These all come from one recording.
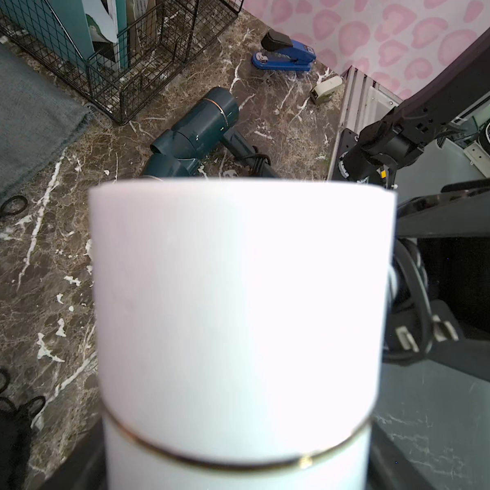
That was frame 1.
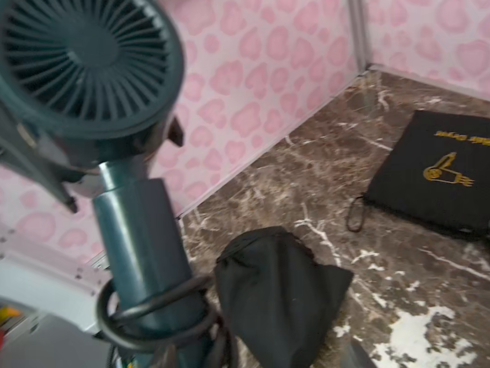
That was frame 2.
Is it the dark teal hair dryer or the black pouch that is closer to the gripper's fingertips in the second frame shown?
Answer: dark teal hair dryer
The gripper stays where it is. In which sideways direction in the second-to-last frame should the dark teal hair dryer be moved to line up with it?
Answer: right
